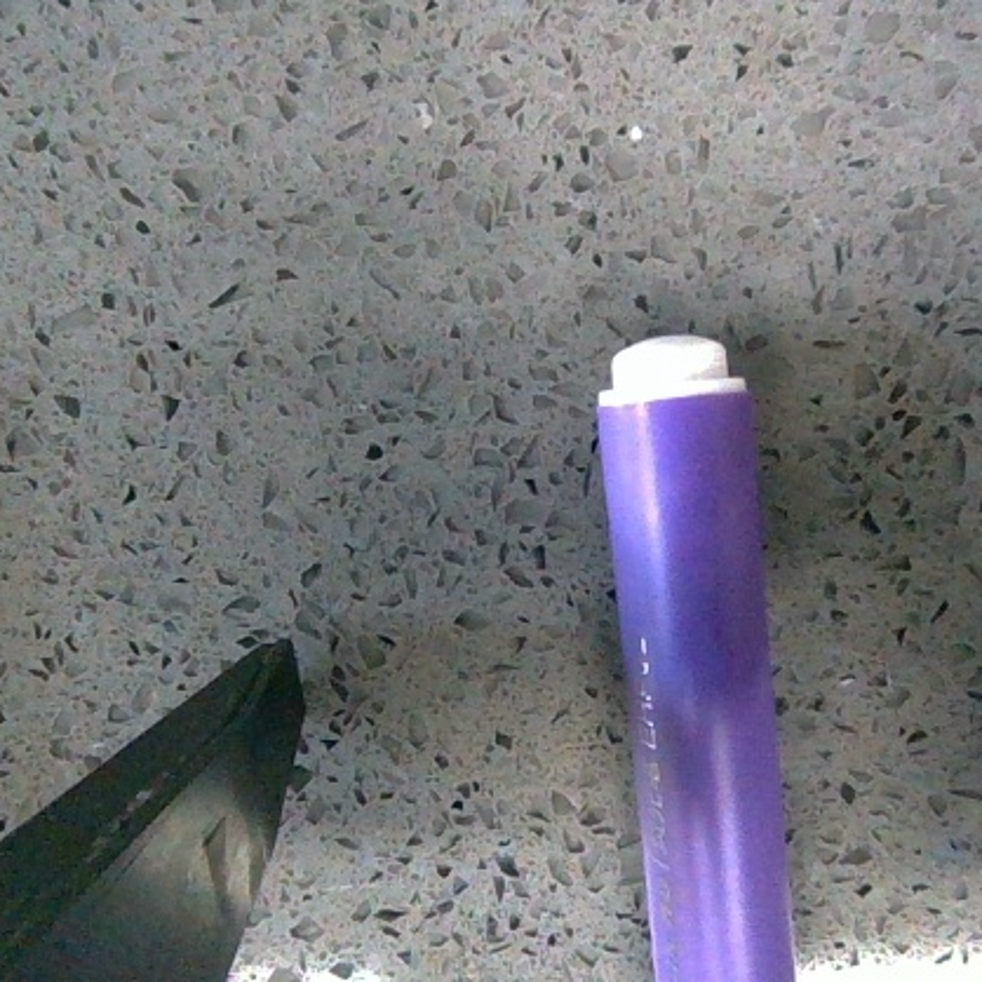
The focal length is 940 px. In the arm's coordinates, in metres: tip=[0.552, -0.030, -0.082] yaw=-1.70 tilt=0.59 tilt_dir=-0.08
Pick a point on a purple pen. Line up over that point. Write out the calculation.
Purple pen: pixel (675, 414)
Where the gripper would land: (666, 683)
Offset right in the image ≈ -0.001 m
Offset up in the image ≈ 0.027 m
Image right, in the arm's axes = (cos(yaw), sin(yaw)) = (cos(-1.70), sin(-1.70)) = (-0.129, -0.992)
Image up, in the arm's axes = (-sin(yaw), cos(yaw)) = (0.992, -0.129)
Move = offset right × image right + offset up × image up = -0.001 × (-0.129, -0.992) + 0.027 × (0.992, -0.129) = (0.027, -0.002) m
Target = tip + move = (0.552, -0.030) + (0.027, -0.002) = (0.579, -0.032) m
Length of the move = √(0.027² + (-0.002)²) = 0.027 m
Lined up before moving (within 0.02 m)? 0.027 ≥ 0.02, so no
